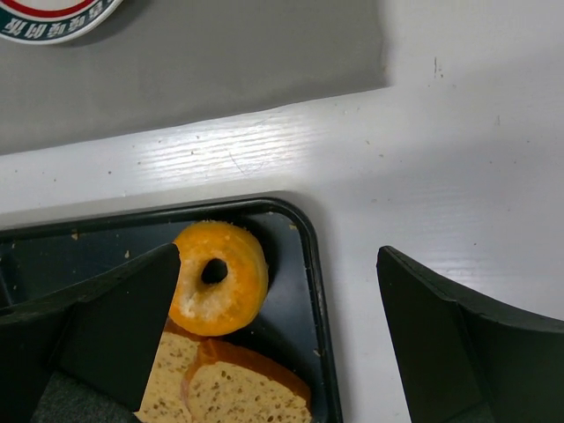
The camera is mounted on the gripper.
1. Straight-line distance, gripper fingertips to the white plate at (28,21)? Reply in plain English.
I'd put it at 27.0 cm.
2. how far do I still have to push forward to be even with the black tray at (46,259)
Reply in plain English.
It's 9.1 cm.
3. tool tip to the seeded bread slice at (232,385), distance please
Reply in plain English.
About 17.6 cm.
4. Q: lateral offset of the black tray from the end effector's fingertips. Reply in plain English.
Maybe 22.9 cm to the left.
